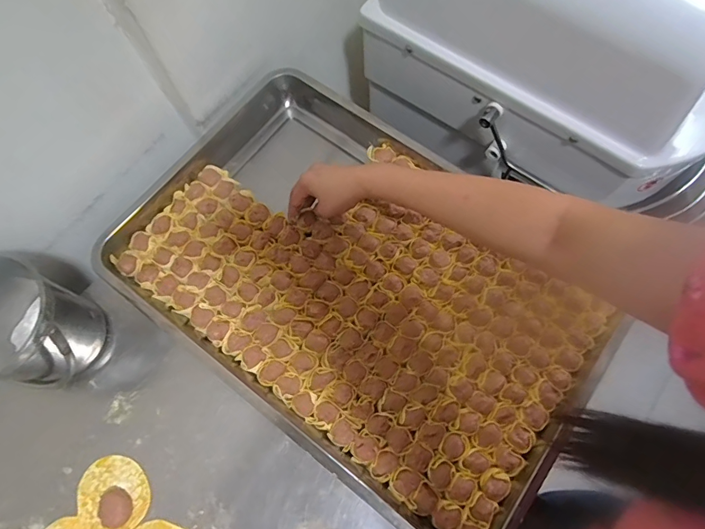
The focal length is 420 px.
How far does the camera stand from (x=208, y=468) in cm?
49.8

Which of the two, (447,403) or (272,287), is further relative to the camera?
(272,287)

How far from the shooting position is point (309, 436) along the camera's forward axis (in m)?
0.46

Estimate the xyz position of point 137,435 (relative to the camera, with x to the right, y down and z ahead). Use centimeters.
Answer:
(-25.7, 20.6, 51.3)

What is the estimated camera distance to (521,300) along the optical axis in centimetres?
51.2

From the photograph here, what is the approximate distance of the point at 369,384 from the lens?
1.620 feet

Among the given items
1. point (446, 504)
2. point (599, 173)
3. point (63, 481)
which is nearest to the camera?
point (446, 504)

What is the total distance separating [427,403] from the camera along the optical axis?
48.1cm

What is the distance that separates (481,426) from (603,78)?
1.370 ft

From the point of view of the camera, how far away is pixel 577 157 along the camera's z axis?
0.57 metres

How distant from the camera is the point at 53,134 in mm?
532

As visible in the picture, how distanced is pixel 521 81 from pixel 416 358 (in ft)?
1.26

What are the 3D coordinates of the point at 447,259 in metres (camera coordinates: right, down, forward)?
(0.123, -0.006, 0.537)

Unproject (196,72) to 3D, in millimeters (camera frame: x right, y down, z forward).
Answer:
(-195, -240, 544)

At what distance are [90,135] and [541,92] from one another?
57.9cm

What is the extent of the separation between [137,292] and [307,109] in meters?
0.35

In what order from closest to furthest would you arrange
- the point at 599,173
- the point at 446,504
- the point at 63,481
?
the point at 446,504
the point at 63,481
the point at 599,173

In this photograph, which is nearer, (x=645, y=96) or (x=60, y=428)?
(x=645, y=96)

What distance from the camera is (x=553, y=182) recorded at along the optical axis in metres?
0.64

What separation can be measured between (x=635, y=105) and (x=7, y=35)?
69.2 centimetres

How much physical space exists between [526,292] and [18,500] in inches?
25.68

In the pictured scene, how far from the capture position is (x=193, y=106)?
573 mm
